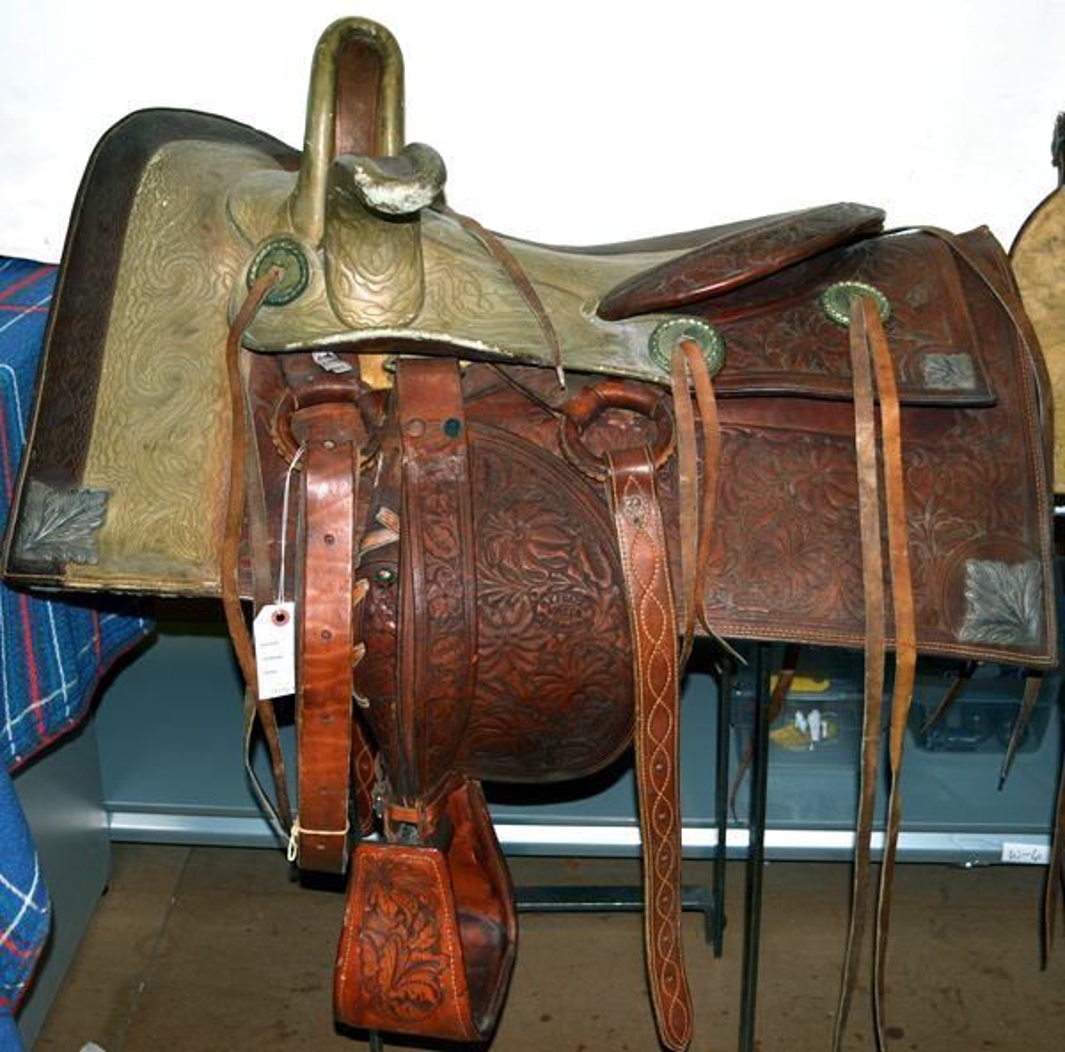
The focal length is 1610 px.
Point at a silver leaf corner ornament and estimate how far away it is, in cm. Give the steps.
Position in the image: (61, 524)
Endpoints: (16, 545), (105, 504)
Apparent size = √((105 − 16)² + (545 − 504)²) = 98 px
True size ≈ 7.1 cm
Depth = focal length × true size ÷ apparent size = 1610 × 7.1 ÷ 98 = 116.6 cm
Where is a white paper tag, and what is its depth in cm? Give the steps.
Position in the image: (276, 650)
Endpoints: (276, 604), (276, 696)
Apparent size = 696 − 604 = 92 px
True size ≈ 6.6 cm
Depth = focal length × true size ÷ apparent size = 1610 × 6.6 ÷ 92 = 115.5 cm
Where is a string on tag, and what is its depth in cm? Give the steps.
Position in the image: (284, 522)
Endpoints: (277, 602), (300, 446)
Apparent size = √((300 − 277)² + (602 − 446)²) = 158 px
True size ≈ 11.3 cm
Depth = focal length × true size ÷ apparent size = 1610 × 11.3 ÷ 158 = 115.1 cm
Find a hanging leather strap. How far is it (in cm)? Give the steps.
Position in the image: (900, 614)
Endpoints: (868, 300), (884, 1045)
Apparent size = √((884 − 868)² + (1045 − 300)²) = 745 px
True size ≈ 52.6 cm
Depth = focal length × true size ÷ apparent size = 1610 × 52.6 ÷ 745 = 113.7 cm
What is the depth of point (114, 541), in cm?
117.3
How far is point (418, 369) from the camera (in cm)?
114.0
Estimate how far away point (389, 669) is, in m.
1.114
